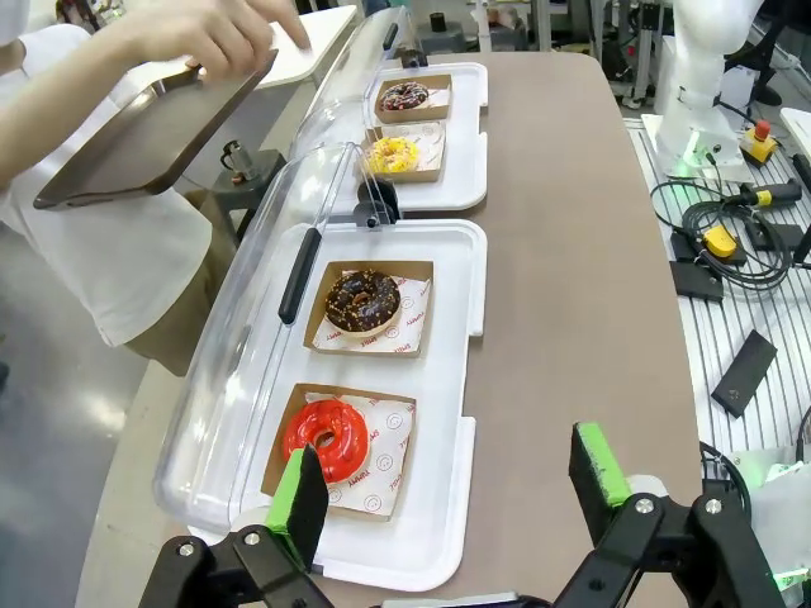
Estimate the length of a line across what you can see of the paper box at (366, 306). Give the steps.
True size: about 14.3 cm
Endpoints: (313, 305), (430, 309)
Size in pixels = sqrt((430 - 313)^2 + (309 - 305)^2) = 117 px
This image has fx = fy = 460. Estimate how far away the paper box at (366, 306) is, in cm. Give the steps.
Distance from the camera = focal length * true size / size in pixels = 460 * 14.3 / 117 = 56.2 cm
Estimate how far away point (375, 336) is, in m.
0.537
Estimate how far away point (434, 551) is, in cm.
39.6
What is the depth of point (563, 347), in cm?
52.9
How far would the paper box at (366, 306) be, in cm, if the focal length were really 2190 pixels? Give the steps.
Distance from the camera = focal length * true size / size in pixels = 2190 * 14.3 / 117 = 267.7 cm
